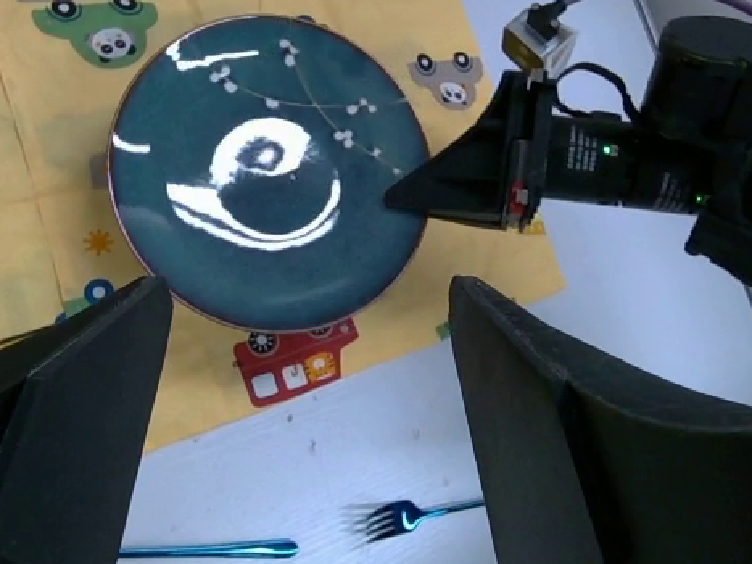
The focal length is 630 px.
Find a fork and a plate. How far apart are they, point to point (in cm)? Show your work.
Fork: at (395, 519), depth ≈ 47.9 cm
Plate: at (263, 136), depth ≈ 43.2 cm
Difference in the image plane ≈ 30.2 cm
Depth difference = 47.9 - 43.2 = 4.7 cm
Total distance = √(difference in the image plane² + depth difference²) = √(30.2² + 4.7²) = 30.6 cm
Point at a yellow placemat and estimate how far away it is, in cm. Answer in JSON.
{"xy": [58, 39], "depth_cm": 45.9}
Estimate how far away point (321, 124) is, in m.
0.445
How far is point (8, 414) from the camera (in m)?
0.077
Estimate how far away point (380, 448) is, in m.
0.488
